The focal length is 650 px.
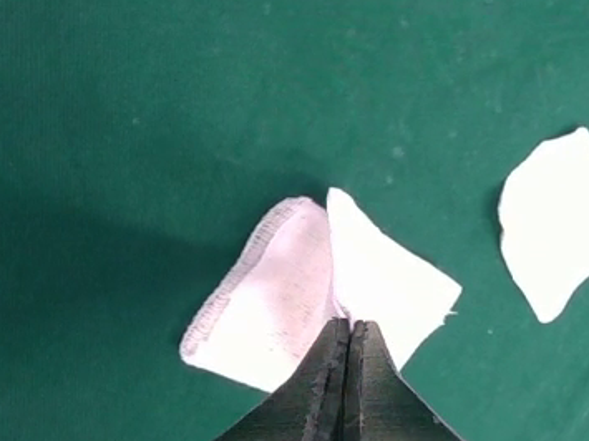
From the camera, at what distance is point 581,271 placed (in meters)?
0.233

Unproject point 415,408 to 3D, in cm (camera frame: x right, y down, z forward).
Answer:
(1.7, 2.7, 9.1)

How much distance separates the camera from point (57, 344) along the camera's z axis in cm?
15.2

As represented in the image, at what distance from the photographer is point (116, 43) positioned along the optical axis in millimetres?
134

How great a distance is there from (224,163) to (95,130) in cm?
2.9

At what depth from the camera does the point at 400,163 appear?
17.7 centimetres

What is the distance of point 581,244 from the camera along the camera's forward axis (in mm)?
227

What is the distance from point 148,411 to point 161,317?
0.027m

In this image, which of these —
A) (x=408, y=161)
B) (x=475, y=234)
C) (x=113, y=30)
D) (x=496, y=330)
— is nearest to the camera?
(x=113, y=30)

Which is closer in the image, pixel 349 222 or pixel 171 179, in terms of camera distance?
pixel 171 179

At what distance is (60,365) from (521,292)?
14.9cm

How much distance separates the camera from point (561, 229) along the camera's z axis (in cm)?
21.8

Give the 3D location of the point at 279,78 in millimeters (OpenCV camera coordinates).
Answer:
(-3, -33, 152)

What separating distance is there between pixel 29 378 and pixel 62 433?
18 mm

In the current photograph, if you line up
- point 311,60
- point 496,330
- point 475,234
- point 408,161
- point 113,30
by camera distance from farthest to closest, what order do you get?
point 496,330 → point 475,234 → point 408,161 → point 311,60 → point 113,30

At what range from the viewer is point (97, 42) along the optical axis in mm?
133

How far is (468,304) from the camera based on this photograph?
0.211m

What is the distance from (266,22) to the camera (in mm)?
146

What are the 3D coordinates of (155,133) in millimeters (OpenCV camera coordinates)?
(-29, -19, 144)

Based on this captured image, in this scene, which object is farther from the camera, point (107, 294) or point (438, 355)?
point (438, 355)

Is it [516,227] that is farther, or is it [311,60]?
[516,227]

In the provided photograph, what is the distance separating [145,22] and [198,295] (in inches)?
2.56

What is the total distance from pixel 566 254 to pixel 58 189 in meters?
0.170
